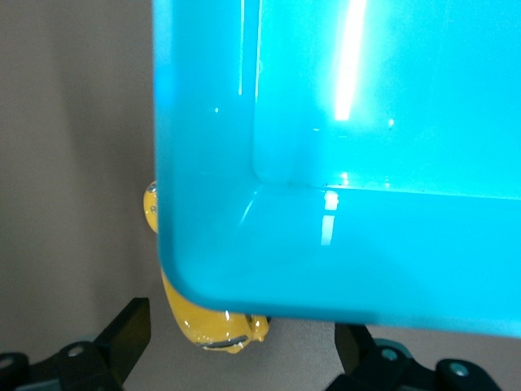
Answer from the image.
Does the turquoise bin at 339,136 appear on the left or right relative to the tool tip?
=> right
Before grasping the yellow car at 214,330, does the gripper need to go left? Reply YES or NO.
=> YES.
